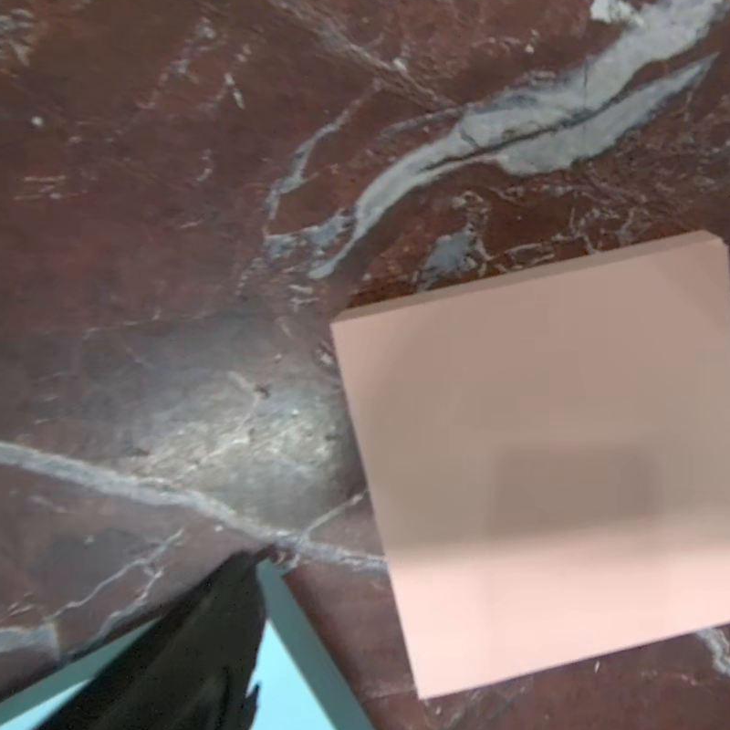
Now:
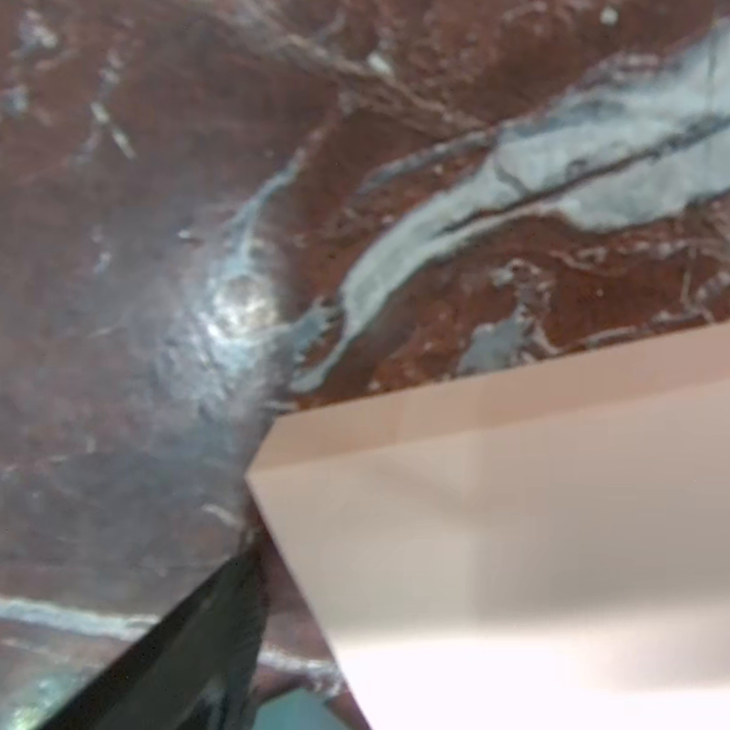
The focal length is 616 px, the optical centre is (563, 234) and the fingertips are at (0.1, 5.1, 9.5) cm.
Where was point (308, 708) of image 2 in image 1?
[275, 580]
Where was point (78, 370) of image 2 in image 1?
[166, 252]
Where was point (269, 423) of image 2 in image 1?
[289, 303]
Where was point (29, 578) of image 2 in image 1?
[74, 434]
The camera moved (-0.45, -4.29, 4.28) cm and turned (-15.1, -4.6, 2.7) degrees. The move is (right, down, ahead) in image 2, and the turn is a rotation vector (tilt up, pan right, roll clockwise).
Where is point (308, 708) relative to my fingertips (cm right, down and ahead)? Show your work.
Match in image 1: (275, 580)
Lens distortion: small
With the camera's turn undone = (275, 580) rotated by (15.1, 4.6, -2.7) degrees = (369, 393)
Parallax in y = 393 - 708 = -315 px
Pixels from centre = 393 - 234 = 159 px
Depth = (focal length * move down - pixels from centre * move ahead) / parallax = (616 * (-4.29) - 159 * 4.28) / (-315) = (-2642.64 - 680.52) / (-315) = -3323.16 / (-315) = 10.5 cm
Right of the camera ~ -4.3 cm
Down from the camera ~ 7.6 cm
Offset = (right, down, depth) - fingertips = (-4.3, 7.6, 10.5) - (0.1, 5.1, 9.5) = (-4.4, 2.5, 1.0) cm
Is that point where the fingertips would close? no
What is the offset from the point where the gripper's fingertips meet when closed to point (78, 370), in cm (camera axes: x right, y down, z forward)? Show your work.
Match in image 1: (166, 252)
Lens distortion: small
With the camera's turn undone = (166, 252) rotated by (15.1, 4.6, -2.7) degrees = (222, 107)
Parallax in y = 107 - 370 = -263 px
Pixels from centre = 107 - 234 = -127 px
Depth = (focal length * move down - pixels from centre * move ahead) / parallax = (616 * (-4.29) - (-127) * 4.28) / (-263) = (-2642.64 - (-543.56)) / (-263) = -2099.08 / (-263) = 8.0 cm
Right of the camera ~ -6.3 cm
Down from the camera ~ 1.6 cm
Offset = (right, down, depth) - fingertips = (-6.3, 1.6, 8.0) - (0.1, 5.1, 9.5) = (-6.4, -3.5, -1.5) cm
Is that point where the fingertips would close? no
